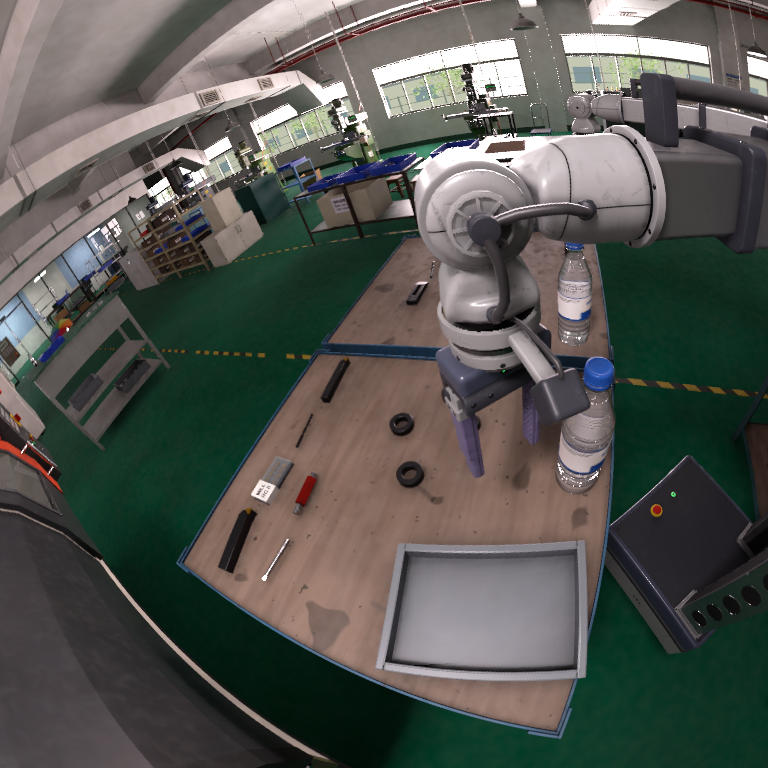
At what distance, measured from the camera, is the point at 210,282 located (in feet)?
16.422

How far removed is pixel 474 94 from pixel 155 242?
678.3cm

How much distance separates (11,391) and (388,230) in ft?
18.936

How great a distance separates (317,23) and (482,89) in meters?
4.608

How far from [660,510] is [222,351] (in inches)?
135.27

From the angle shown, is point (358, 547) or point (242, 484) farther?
point (242, 484)

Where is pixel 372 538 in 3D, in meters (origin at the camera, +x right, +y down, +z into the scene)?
(-0.017, 0.223, 0.485)

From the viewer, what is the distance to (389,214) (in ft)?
12.867

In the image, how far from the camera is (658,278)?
6.873 feet

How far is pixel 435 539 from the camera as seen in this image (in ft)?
1.499

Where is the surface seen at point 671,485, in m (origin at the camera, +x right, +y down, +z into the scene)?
(1.031, 0.364, 0.962)

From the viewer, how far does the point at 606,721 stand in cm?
65.7

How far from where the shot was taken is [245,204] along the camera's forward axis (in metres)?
6.518

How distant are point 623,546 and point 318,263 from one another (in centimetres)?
392.5

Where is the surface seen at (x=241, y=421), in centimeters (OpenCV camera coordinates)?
(-98.7, 26.0, 234.5)

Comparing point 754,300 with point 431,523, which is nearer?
point 431,523

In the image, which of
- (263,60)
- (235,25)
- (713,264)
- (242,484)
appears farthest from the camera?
(263,60)

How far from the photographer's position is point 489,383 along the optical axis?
24.2cm

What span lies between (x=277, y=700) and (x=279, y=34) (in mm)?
11224

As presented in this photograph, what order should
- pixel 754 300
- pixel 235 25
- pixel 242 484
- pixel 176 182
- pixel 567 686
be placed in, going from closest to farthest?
pixel 567 686
pixel 242 484
pixel 754 300
pixel 235 25
pixel 176 182

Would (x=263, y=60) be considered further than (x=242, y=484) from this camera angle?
Yes

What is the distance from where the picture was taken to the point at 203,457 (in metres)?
2.202

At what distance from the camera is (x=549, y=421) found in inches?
6.88
